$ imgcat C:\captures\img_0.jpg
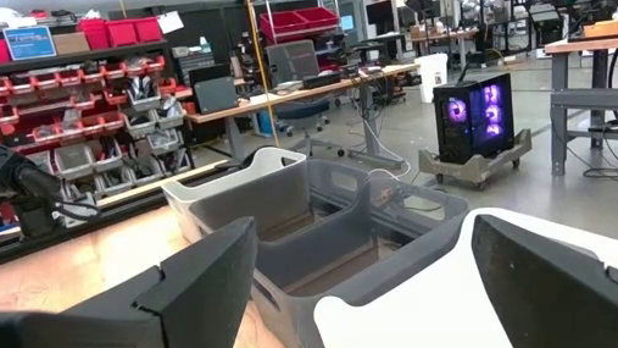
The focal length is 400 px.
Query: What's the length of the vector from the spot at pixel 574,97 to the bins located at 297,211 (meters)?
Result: 1.99 meters
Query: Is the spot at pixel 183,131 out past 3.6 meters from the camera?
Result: nope
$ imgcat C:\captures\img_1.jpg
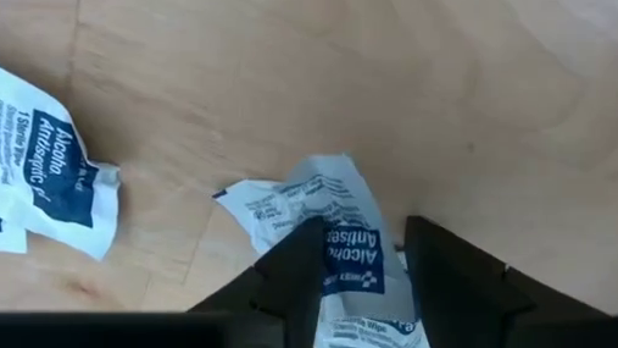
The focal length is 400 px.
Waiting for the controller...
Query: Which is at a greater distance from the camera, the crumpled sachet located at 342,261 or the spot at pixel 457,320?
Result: the crumpled sachet located at 342,261
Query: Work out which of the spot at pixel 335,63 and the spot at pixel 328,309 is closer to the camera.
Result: the spot at pixel 335,63
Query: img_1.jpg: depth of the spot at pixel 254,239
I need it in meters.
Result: 0.11 meters
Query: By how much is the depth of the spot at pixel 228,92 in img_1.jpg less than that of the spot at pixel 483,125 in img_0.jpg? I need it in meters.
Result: 2.11 meters
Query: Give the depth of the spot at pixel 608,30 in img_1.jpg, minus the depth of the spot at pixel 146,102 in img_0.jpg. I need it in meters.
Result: -1.84 meters
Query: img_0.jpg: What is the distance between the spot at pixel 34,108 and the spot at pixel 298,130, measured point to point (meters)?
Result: 1.92 meters
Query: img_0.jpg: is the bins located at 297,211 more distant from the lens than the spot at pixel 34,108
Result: nope
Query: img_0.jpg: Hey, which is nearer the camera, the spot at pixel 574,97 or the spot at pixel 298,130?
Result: the spot at pixel 574,97
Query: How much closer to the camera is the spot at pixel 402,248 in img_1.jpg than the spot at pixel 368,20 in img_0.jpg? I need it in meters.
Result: 4.16 meters
